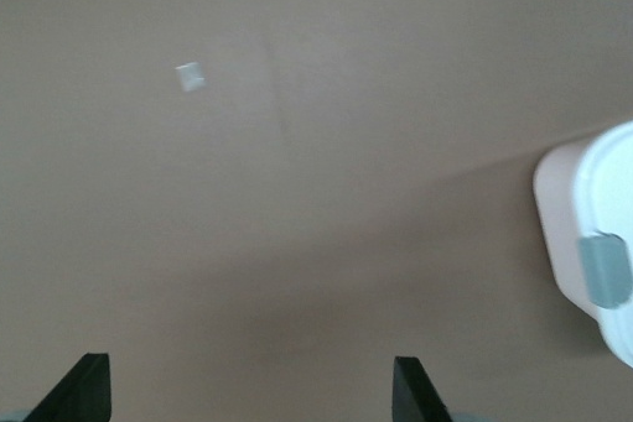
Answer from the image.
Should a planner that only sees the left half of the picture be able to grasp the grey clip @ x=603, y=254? no
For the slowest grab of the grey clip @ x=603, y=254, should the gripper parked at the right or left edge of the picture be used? left
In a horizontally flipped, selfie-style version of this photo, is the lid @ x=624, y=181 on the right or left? left
